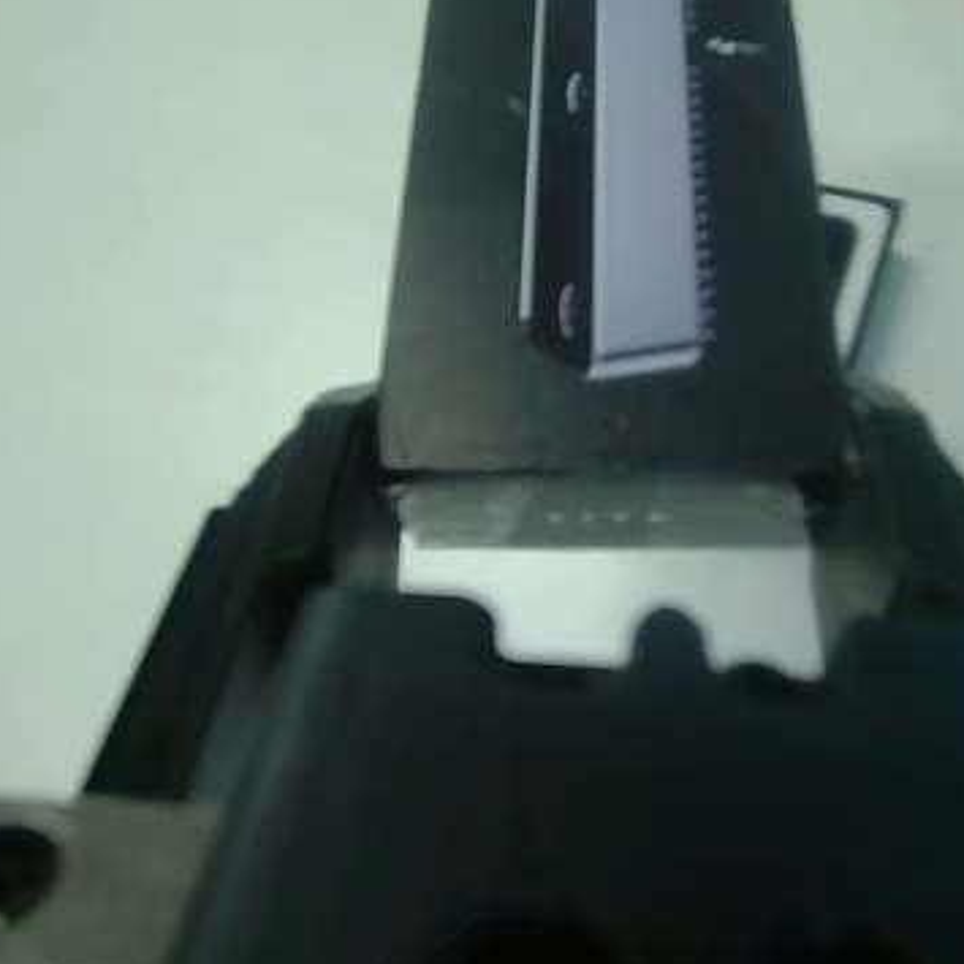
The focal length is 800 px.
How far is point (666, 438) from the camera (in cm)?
9.2
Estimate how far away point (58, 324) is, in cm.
29.5
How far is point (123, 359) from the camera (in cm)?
28.4
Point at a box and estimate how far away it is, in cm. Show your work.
Position in the image: (612, 300)
Edges: (411, 167), (810, 167)
Span in the image = 810 - 411 = 399 px
Real span ~ 5.3 cm
Depth = focal length * real span / span in the image = 800 * 5.3 / 399 = 10.6 cm
